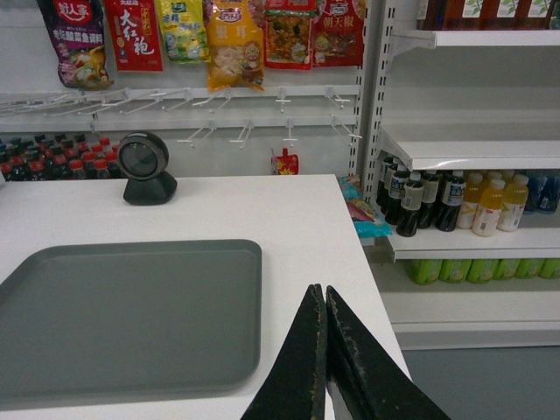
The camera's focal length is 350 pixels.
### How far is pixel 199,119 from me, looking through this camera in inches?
46.3

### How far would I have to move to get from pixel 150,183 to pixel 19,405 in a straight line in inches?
16.4

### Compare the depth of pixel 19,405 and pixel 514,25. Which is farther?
pixel 514,25

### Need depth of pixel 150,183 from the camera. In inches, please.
26.5

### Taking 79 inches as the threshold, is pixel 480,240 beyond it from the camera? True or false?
false

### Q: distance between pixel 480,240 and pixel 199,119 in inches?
39.0

